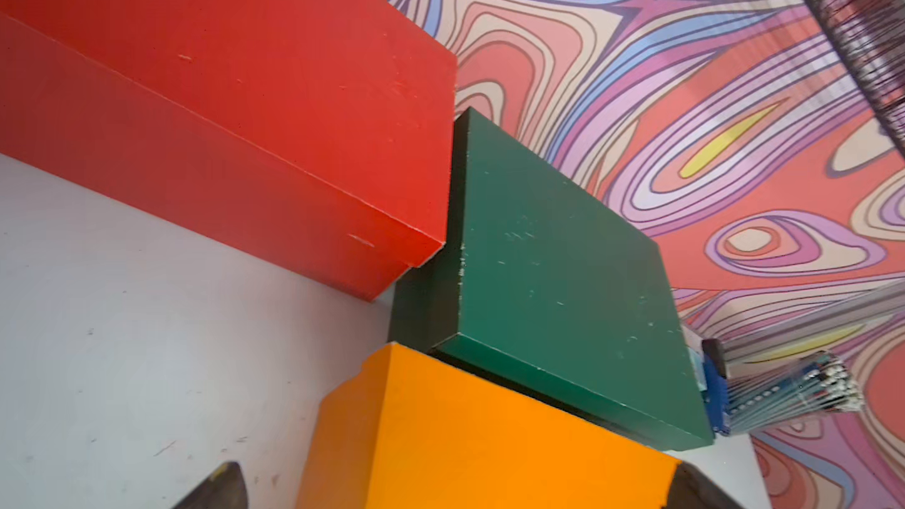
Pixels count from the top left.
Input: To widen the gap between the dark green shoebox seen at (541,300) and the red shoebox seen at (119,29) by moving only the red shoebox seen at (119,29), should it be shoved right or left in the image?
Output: left
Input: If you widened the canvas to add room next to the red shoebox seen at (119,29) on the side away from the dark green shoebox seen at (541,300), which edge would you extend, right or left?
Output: left
